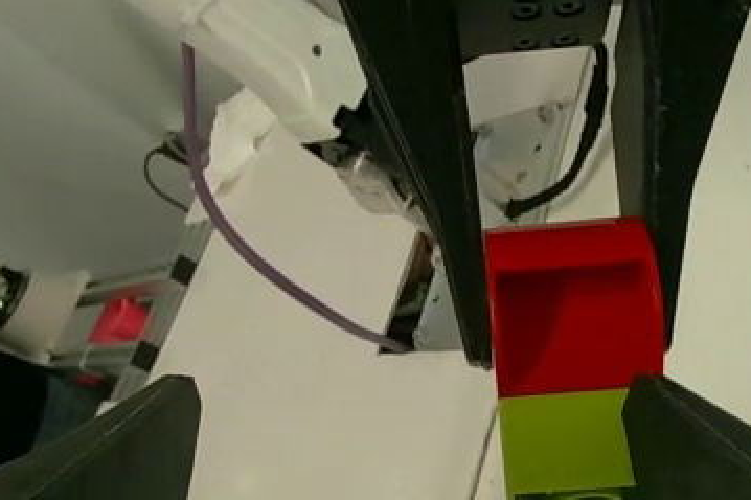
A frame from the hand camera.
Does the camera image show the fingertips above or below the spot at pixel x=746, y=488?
above
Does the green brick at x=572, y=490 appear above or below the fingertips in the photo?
below
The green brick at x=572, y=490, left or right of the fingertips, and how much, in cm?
right: 2.9
